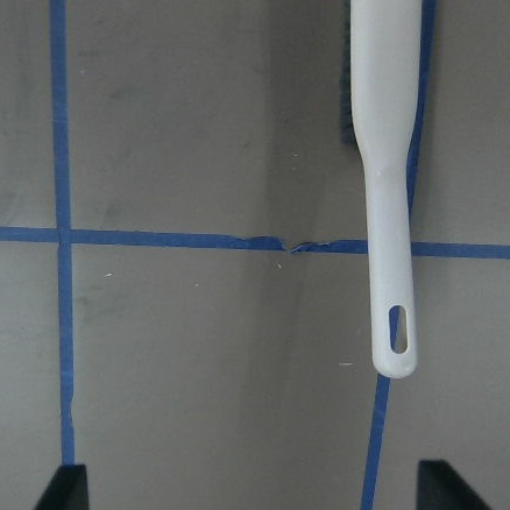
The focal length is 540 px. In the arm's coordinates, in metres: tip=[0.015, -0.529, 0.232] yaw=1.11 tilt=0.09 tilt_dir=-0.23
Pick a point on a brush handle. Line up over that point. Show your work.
Brush handle: at (384, 26)
Going straight down, the gripper lands at: (220, 302)
Offset right in the picture: about 0.091 m
Offset up in the picture: about 0.169 m
Picture right, in the arm's axes = (cos(yaw), sin(yaw)) = (cos(1.11), sin(1.11)) = (0.445, 0.896)
Picture up, in the arm's axes = (-sin(yaw), cos(yaw)) = (-0.896, 0.445)
Move = offset right * picture right + offset up * picture up = 0.091 * (0.445, 0.896) + 0.169 * (-0.896, 0.445) = (-0.111, 0.157) m
Target = tip + move = (0.015, -0.529) + (-0.111, 0.157) = (-0.096, -0.372) m
Length of the move = sqrt((-0.111)^2 + 0.157^2) = 0.192 m
Lined up before the move (within 0.02 m)? 0.192 >= 0.02, so no
